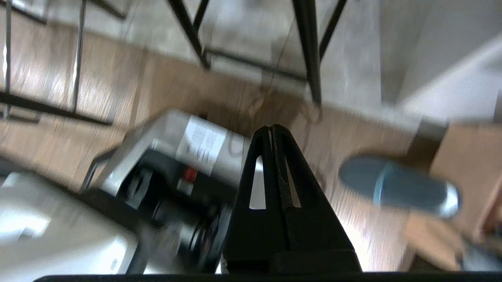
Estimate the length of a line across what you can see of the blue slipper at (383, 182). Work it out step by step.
Actual size ≈ 28.6 cm
Edge pixels: (340, 167), (458, 208)
Size in the image = √((458 - 340)² + (208 - 167)²) = 125 px
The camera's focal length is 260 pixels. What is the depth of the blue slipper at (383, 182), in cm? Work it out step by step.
Distance = focal length · actual size / size in the image = 260 · 28.6 / 125 = 59.5 cm
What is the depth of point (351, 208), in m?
0.739
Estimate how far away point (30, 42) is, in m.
1.089
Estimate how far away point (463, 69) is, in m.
0.352
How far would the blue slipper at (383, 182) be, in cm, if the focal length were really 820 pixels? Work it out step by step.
Distance = focal length · actual size / size in the image = 820 · 28.6 / 125 = 187.6 cm
